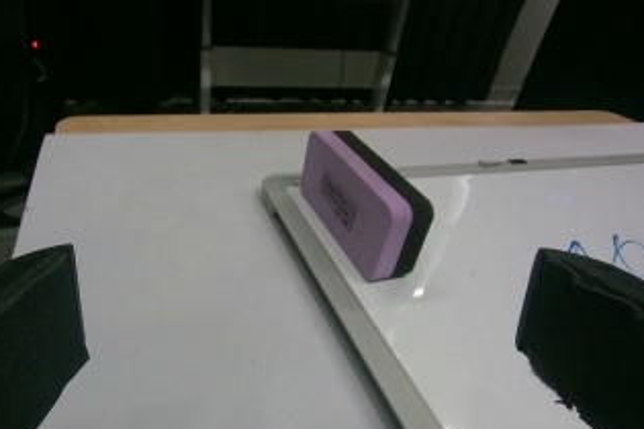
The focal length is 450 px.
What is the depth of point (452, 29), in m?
2.16
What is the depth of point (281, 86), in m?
1.80
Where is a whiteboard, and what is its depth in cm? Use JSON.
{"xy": [602, 209], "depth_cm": 35.6}
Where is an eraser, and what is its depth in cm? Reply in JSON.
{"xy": [371, 207], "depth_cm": 24.6}
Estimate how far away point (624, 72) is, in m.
0.91
